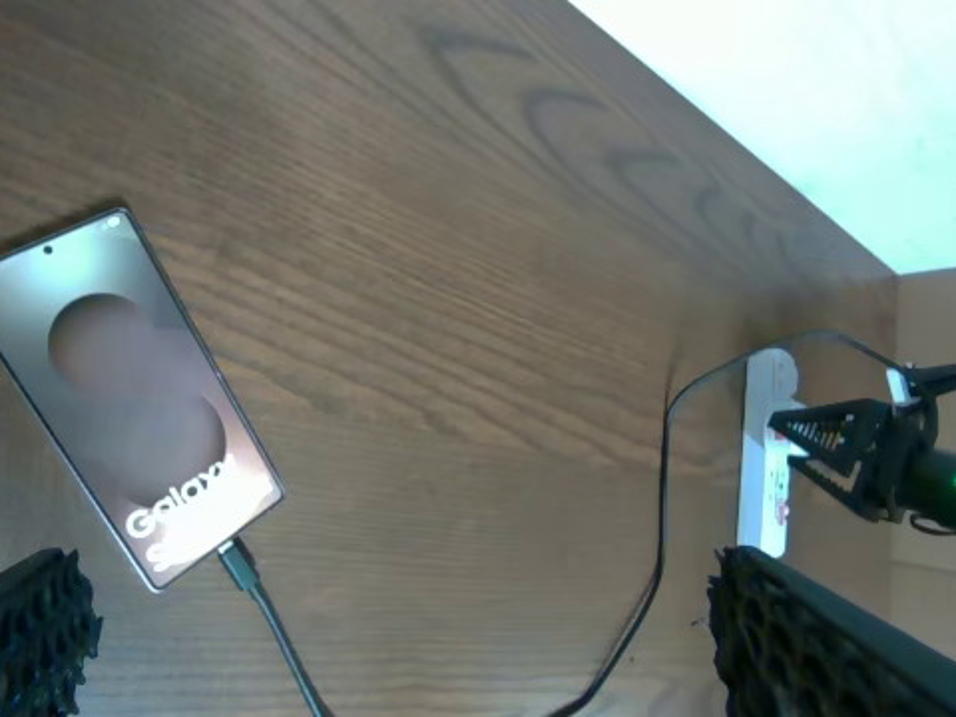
Input: How close are the fingertips to the phone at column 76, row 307, distance-wise?
Output: About 9.4 in
